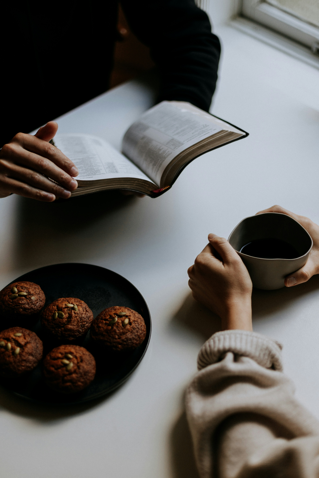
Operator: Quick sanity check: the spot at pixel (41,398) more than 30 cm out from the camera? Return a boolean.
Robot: true
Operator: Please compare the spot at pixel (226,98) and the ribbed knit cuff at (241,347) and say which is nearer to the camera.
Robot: the ribbed knit cuff at (241,347)
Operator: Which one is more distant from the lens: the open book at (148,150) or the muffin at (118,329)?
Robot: the open book
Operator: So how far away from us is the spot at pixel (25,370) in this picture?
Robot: 55.1 cm
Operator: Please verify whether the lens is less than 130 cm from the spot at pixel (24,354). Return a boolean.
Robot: true
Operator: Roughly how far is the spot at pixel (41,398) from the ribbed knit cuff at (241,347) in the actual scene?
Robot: 23.7 cm
